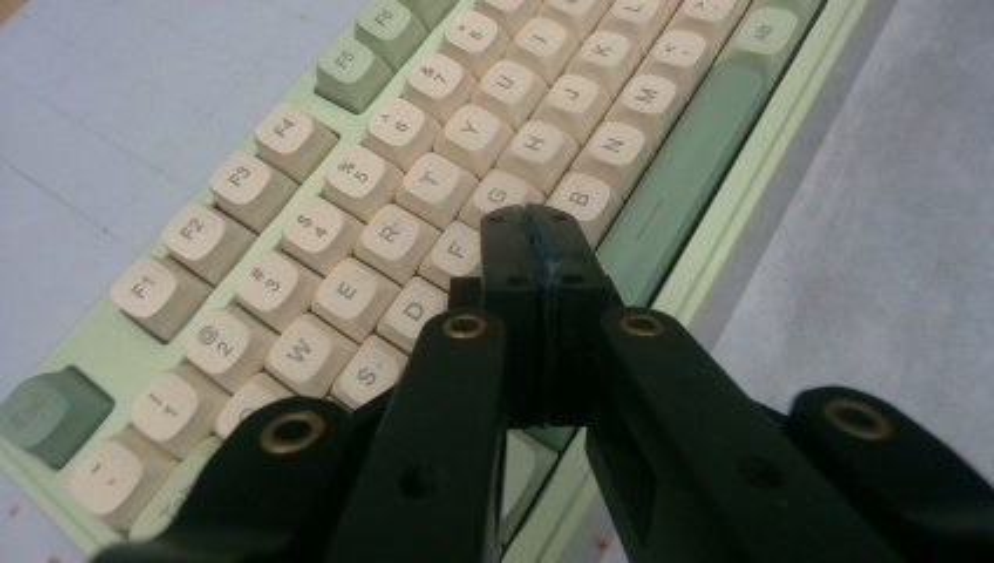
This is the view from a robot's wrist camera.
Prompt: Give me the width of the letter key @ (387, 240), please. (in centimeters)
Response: 1.8 centimeters.

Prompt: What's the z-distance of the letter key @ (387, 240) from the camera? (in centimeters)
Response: 14.0 centimeters.

